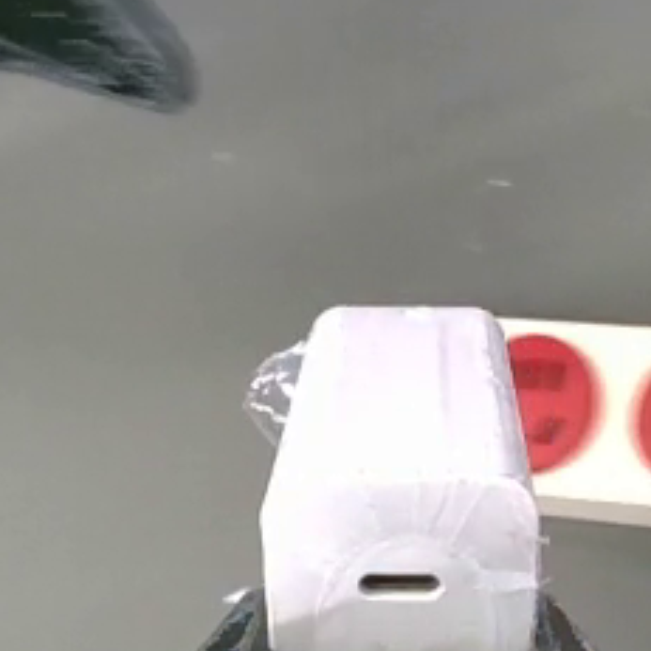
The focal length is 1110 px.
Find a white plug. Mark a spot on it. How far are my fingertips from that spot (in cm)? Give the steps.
Where the fingertips would meet: pixel (409, 627), depth: about 14.9 cm
White plug: pixel (401, 545), depth: about 11.4 cm
Ahead = object depth - fingertip depth = 11.4 - 14.9 = -3.5 cm
Right of the fingertips: about 0.0 cm
Down from the fingertips: about -1.3 cm
Straight-line distance = sqrt(ahead^2 + right^2 + down^2) = sqrt((-3.5)^2 + 0.0^2 + (-1.3)^2) = 3.7 cm
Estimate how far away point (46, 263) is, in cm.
36.6
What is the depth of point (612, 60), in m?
0.327
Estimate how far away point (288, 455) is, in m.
0.120
